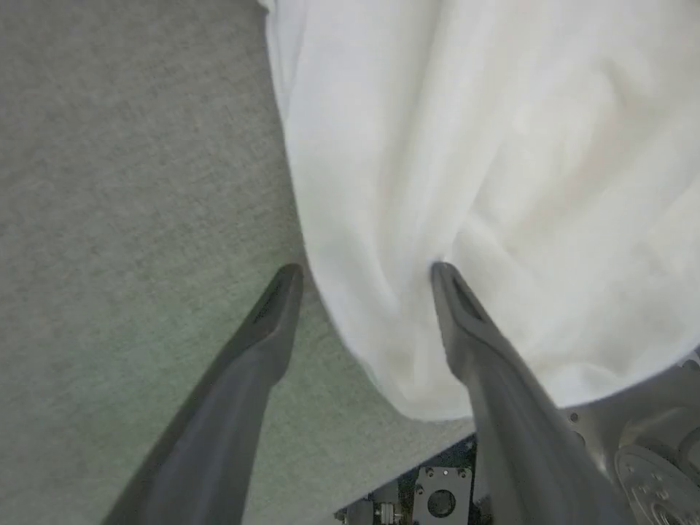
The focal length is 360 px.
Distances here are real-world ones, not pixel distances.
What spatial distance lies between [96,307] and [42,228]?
26mm

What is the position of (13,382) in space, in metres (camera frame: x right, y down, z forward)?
(-0.100, 0.036, 0.104)

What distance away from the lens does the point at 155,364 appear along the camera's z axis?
0.108m

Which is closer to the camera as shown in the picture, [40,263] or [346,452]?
[40,263]

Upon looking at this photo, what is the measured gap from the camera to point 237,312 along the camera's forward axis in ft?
0.351

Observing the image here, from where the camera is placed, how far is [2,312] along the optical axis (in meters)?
0.101

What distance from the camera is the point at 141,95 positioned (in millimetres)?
96

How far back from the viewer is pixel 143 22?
93mm

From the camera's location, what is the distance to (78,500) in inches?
4.43

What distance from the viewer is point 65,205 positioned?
3.86 inches

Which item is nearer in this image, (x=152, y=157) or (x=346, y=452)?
(x=152, y=157)

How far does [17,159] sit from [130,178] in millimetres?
31

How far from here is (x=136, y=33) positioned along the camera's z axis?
93 millimetres

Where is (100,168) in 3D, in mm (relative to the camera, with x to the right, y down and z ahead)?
(-69, -26, 97)

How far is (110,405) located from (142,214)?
5.9cm

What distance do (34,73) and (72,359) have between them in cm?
8.1

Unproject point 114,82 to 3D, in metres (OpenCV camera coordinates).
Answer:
(-0.064, -0.049, 0.094)

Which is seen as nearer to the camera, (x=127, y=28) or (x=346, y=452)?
(x=127, y=28)

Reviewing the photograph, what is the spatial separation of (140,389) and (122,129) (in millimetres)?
76

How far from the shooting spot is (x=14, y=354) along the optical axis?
103 millimetres
